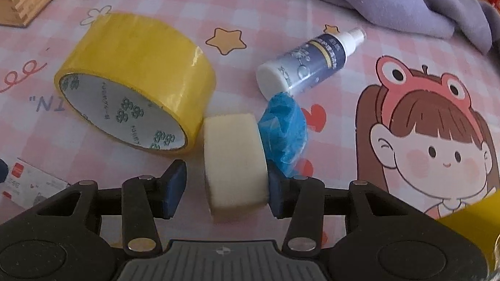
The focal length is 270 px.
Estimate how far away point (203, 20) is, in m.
0.254
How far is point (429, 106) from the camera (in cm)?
20.7
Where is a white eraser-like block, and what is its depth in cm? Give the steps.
Pixel: (237, 185)
Edges: (205, 168), (266, 165)
Size in pixels = √((266 − 205)² + (168 − 165)²) = 61 px
True size ≈ 2.8 cm
Depth = focal length × true size ÷ size in pixels = 270 × 2.8 ÷ 61 = 12.4 cm
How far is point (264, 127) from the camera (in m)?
0.147
